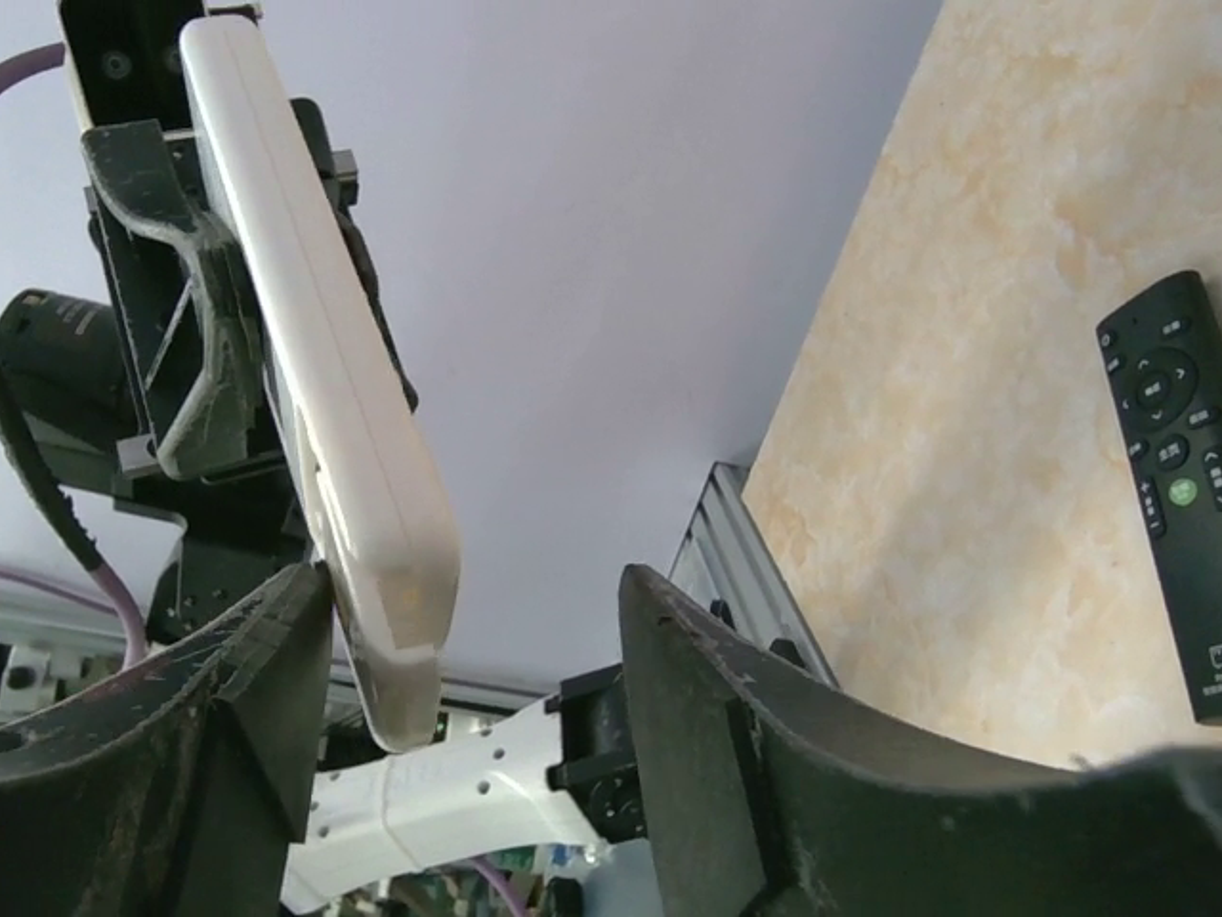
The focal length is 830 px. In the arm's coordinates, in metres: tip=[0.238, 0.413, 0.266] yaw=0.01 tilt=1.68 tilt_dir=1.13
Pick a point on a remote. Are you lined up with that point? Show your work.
Remote: pixel (1205, 495)
Spot straight below the gripper: right of the image
Offset right in the image: about 0.026 m (as if seen from straight overhead; perspective puts the point's pixel left of the landing spot)
Offset up in the image: about 0.107 m
Image right, in the arm's axes = (cos(yaw), sin(yaw)) = (cos(0.01), sin(0.01)) = (1.000, 0.010)
Image up, in the arm's axes = (-sin(yaw), cos(yaw)) = (-0.010, 1.000)
Move = offset right * image right + offset up * image up = 0.026 * (1.000, 0.010) + 0.107 * (-0.010, 1.000) = (0.025, 0.107) m
Goal = tip + move = (0.238, 0.413) + (0.025, 0.107) = (0.263, 0.520) m
Distance to move = sqrt(0.025^2 + 0.107^2) = 0.110 m
Lined up (within 0.02 m)? 0.110 >= 0.02, so no
